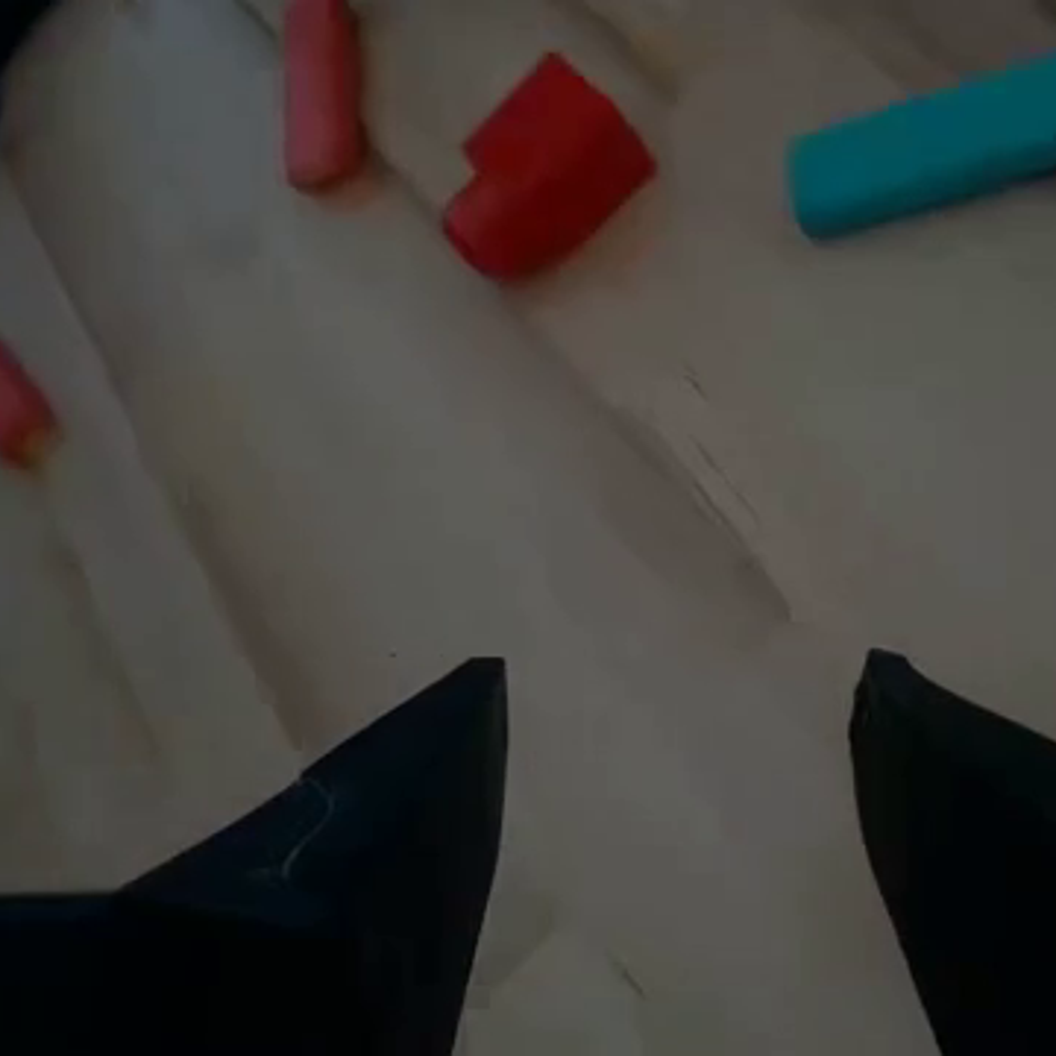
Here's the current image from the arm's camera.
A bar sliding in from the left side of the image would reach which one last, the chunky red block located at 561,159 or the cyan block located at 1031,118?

The cyan block

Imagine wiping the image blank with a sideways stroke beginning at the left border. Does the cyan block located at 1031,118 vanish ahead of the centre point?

No

